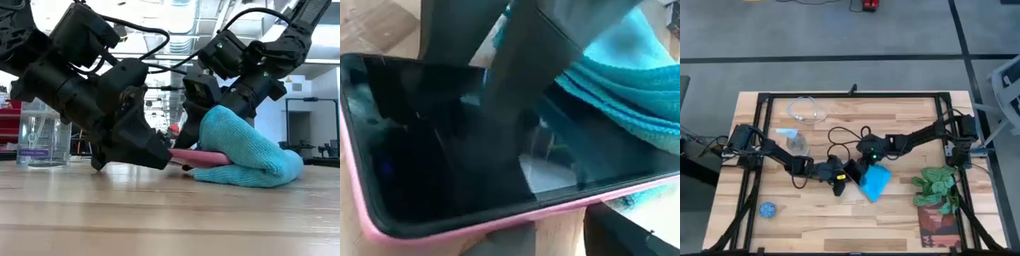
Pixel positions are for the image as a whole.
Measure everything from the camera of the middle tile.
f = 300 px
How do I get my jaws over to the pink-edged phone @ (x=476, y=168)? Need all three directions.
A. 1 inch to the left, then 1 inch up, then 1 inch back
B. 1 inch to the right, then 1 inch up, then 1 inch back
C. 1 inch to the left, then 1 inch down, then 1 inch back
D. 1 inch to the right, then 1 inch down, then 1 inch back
A. 1 inch to the left, then 1 inch up, then 1 inch back
